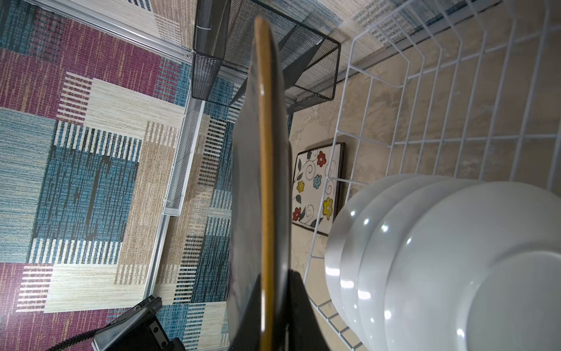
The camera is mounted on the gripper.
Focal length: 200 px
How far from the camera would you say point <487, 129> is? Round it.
It's roughly 26 cm from the lens.
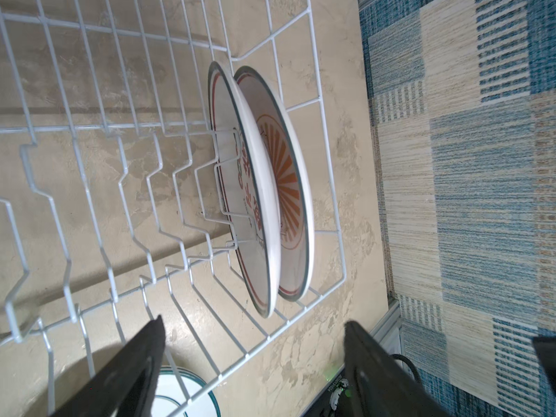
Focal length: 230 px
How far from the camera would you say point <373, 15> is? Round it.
It's roughly 57 cm from the lens.
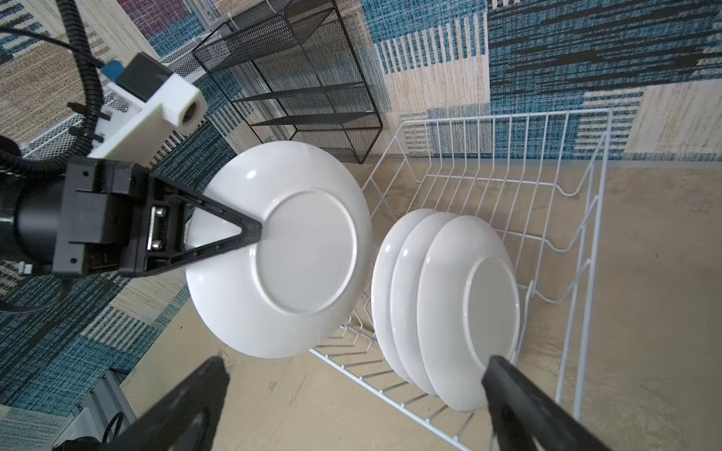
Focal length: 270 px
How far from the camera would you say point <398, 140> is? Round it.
It's roughly 69 cm from the lens.
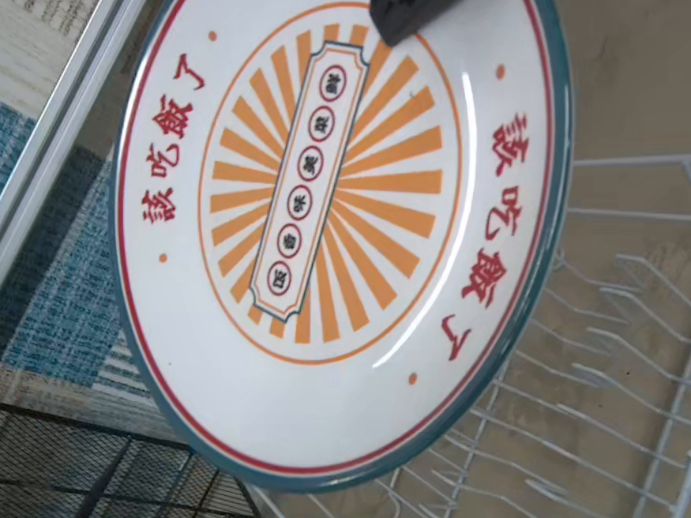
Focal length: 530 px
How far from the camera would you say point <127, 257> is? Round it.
It's roughly 24 cm from the lens.
